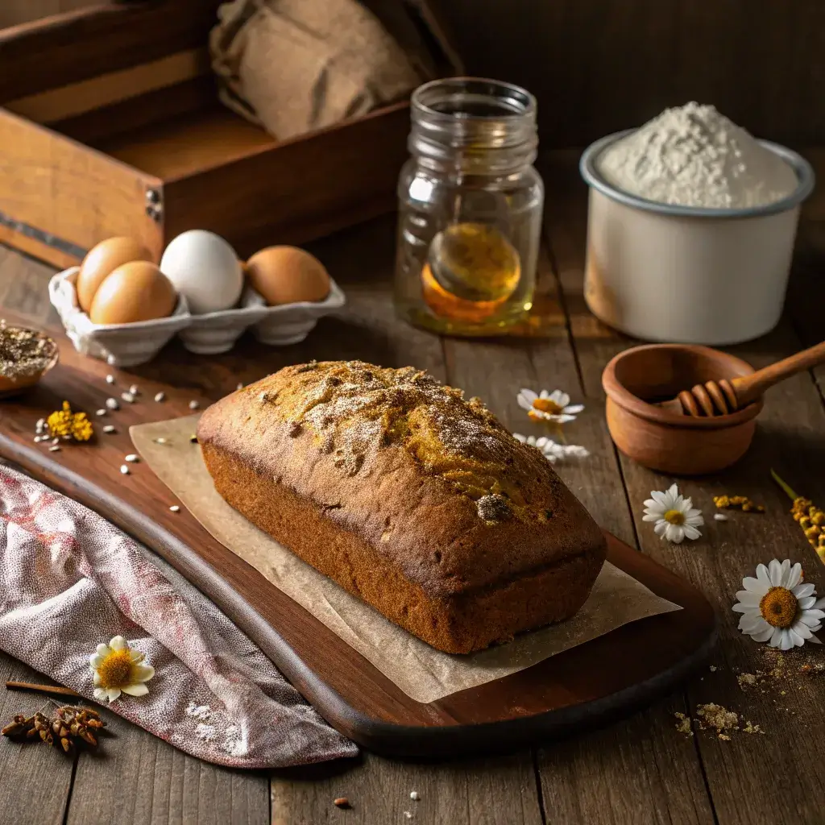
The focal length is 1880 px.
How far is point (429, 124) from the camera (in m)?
1.099
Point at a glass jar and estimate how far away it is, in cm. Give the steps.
Position in the image: (470, 209)
Opposite edges: (462, 333), (474, 77)
Apparent size = √((474 − 462)² + (333 − 77)²) = 256 px
Physical size ≈ 15.2 cm
Depth = focal length × physical size ÷ apparent size = 1880 × 15.2 ÷ 256 = 111.6 cm
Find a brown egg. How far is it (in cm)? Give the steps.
Position in the image: (134, 296)
Opposite edges: (89, 309), (171, 284)
Apparent size = √((171 − 89)² + (309 − 284)²) = 86 px
Physical size ≈ 4.7 cm
Depth = focal length × physical size ÷ apparent size = 1880 × 4.7 ÷ 86 = 102.7 cm
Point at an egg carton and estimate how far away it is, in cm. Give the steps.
Position in the image: (187, 323)
Opposite edges: (64, 325), (346, 301)
Apparent size = √((346 − 64)² + (325 − 301)²) = 283 px
Physical size ≈ 16.0 cm
Depth = focal length × physical size ÷ apparent size = 1880 × 16.0 ÷ 283 = 106.3 cm
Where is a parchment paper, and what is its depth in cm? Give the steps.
Position in the image: (361, 617)
Opposite edges: (130, 432), (678, 609)
Apparent size = √((678 − 130)² + (609 − 432)²) = 576 px
Physical size ≈ 26.2 cm
Depth = focal length × physical size ÷ apparent size = 1880 × 26.2 ÷ 576 = 85.5 cm
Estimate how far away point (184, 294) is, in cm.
105.9
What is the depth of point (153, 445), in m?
0.970
